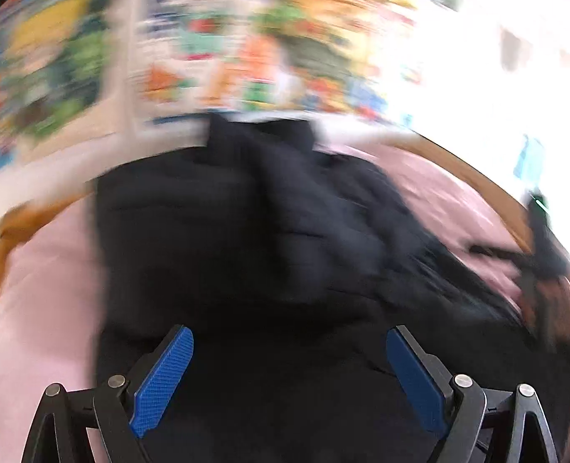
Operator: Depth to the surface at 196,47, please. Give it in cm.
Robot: 37.8 cm
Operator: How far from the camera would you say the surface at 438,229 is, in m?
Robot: 0.424 m
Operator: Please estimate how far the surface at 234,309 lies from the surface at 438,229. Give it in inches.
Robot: 15.7 in
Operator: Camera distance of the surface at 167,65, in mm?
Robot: 373 mm
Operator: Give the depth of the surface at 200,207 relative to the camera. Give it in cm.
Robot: 26.0 cm
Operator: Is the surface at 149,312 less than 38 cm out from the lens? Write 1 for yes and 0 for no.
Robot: 1
